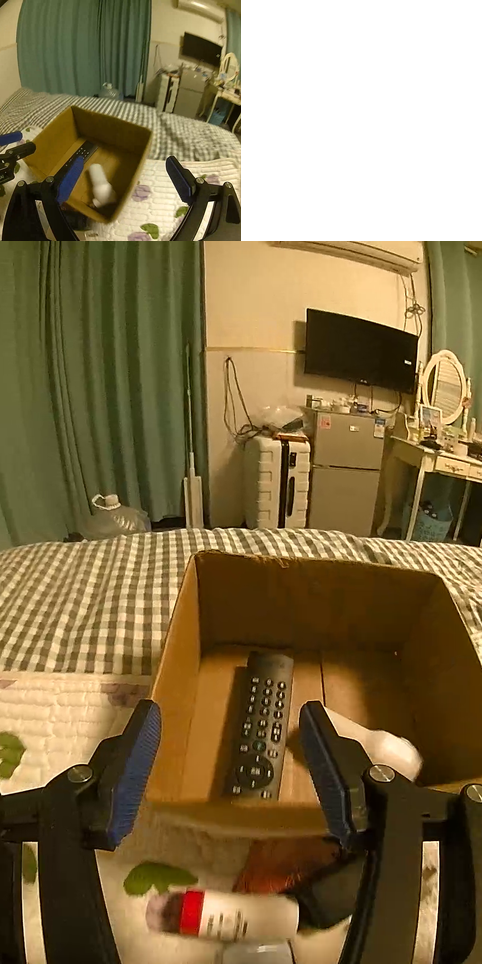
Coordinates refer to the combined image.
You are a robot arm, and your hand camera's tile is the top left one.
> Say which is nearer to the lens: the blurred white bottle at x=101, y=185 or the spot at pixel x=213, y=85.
the blurred white bottle at x=101, y=185
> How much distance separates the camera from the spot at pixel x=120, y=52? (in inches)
~72.8in
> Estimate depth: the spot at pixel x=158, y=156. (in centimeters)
~29.3cm
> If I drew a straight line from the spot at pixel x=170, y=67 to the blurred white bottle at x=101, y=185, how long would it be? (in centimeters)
~170.3cm
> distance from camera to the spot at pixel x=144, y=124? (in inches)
~15.0in
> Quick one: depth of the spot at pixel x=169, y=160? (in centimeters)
~9.5cm
